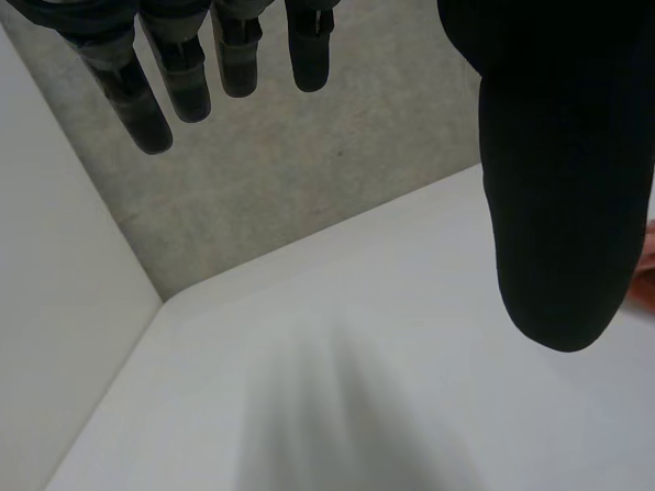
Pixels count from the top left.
Which of these two is further from the camera: pixel [625, 380], pixel [462, 173]?
1. pixel [462, 173] 2. pixel [625, 380]
1.
Relative to the camera, is pixel [175, 397] nearer than pixel [99, 173]?
1. Yes 2. No
1.
Need to know the nearer one: pixel [579, 430] or pixel [44, 289].
1. pixel [579, 430] 2. pixel [44, 289]
1.
